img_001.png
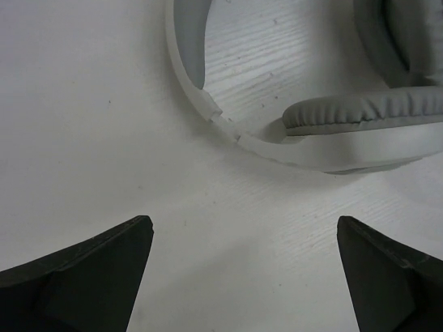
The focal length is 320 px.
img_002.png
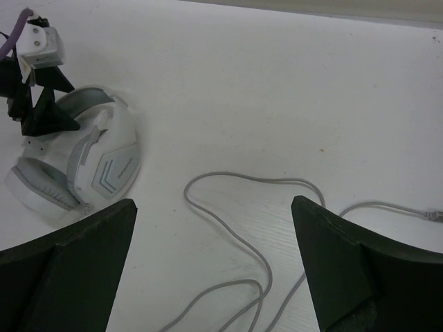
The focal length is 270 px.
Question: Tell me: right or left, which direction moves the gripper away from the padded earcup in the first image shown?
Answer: left

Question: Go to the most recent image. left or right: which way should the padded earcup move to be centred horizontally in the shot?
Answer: right

